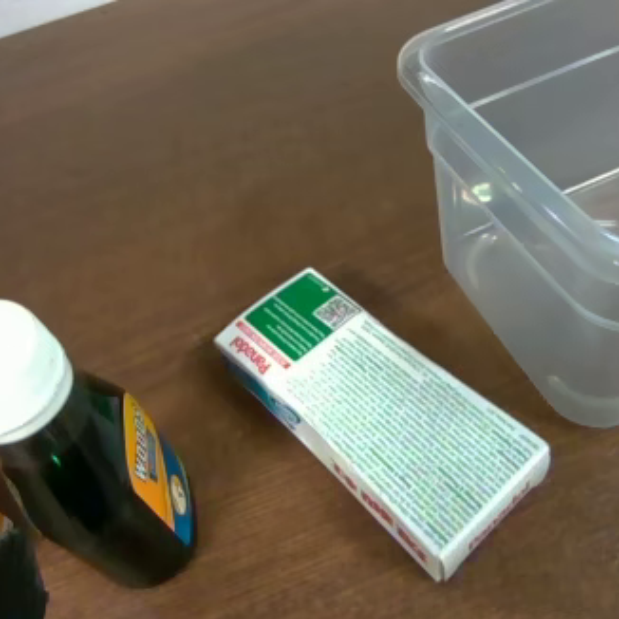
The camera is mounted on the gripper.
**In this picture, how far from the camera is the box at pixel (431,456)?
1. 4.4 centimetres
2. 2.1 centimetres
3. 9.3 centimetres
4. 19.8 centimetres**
4

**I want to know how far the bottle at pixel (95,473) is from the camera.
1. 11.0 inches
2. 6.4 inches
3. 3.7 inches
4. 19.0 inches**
2

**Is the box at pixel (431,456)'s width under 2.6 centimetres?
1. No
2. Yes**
1

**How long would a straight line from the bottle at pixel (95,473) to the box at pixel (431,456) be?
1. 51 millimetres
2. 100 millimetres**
2

